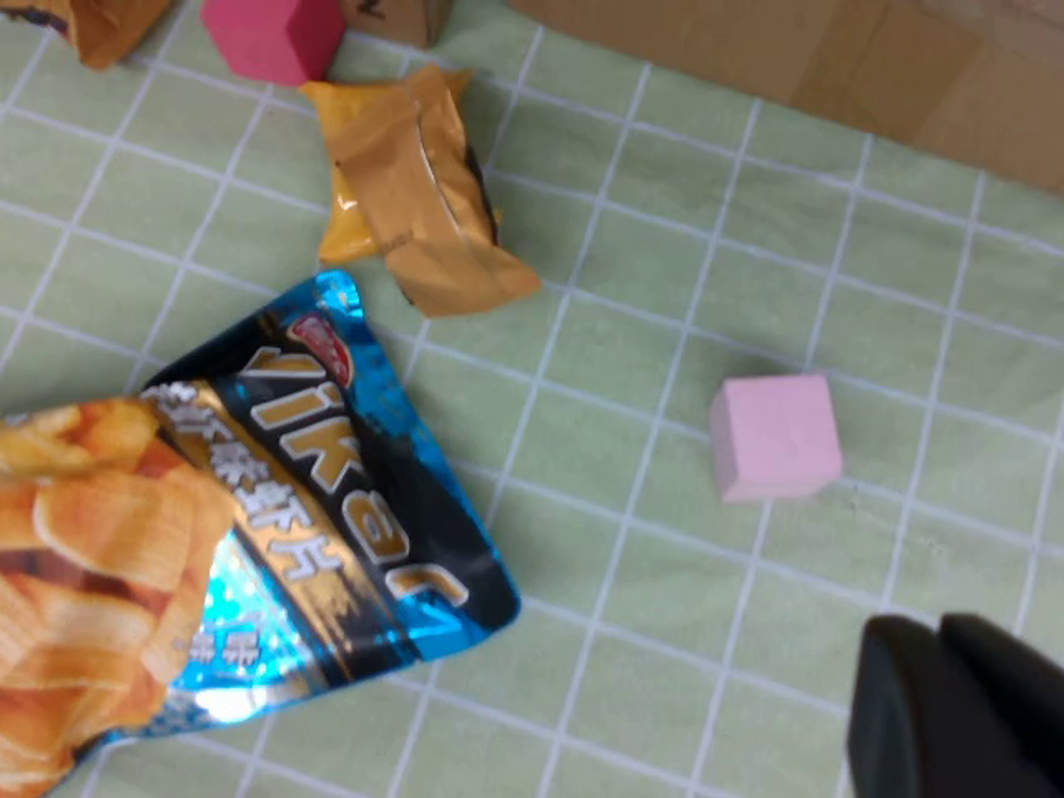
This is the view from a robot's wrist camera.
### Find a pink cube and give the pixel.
(773,436)

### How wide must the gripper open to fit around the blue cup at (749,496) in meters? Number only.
Not in frame.

